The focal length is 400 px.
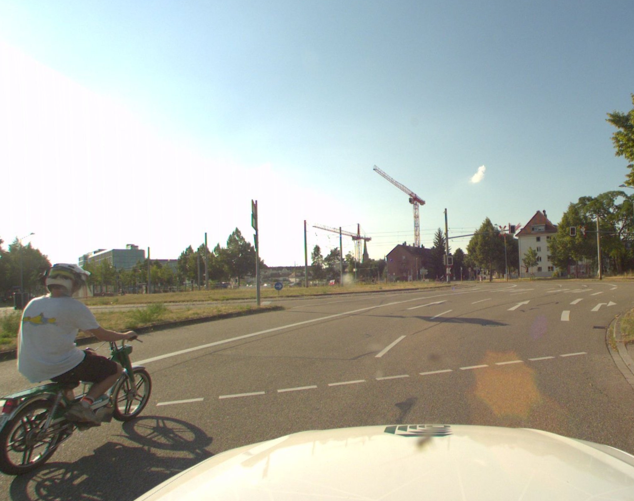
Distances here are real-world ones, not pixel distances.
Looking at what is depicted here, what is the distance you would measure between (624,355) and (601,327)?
3.67 metres

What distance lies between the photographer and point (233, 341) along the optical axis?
1047 cm

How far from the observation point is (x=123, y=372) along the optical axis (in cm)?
459

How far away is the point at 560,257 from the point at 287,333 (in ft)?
225

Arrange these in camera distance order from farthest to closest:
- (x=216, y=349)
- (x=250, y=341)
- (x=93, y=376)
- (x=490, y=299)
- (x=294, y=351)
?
1. (x=490, y=299)
2. (x=250, y=341)
3. (x=216, y=349)
4. (x=294, y=351)
5. (x=93, y=376)

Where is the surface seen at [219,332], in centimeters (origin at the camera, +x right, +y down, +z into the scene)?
(-264, 233, 1237)

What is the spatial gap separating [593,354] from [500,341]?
2.08 m

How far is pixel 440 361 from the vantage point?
664cm

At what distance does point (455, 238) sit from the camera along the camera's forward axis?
144 ft

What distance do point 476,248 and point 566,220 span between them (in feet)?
61.1

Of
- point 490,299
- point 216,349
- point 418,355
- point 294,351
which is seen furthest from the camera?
point 490,299

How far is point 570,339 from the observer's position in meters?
7.68

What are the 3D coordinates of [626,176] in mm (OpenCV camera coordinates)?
(11232, -2753, 12806)

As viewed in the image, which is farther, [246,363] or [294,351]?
[294,351]

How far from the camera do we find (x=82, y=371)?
399cm

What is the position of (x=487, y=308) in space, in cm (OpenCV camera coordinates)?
(691, 235, 1530)

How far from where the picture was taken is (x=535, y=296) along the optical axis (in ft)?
67.0

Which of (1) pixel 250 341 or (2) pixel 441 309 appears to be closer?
(1) pixel 250 341

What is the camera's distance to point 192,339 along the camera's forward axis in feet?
36.2

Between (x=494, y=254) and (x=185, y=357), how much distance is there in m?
68.9

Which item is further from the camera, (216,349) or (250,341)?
(250,341)

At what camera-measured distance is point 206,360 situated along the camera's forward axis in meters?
8.11

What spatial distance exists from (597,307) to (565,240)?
46.0 m
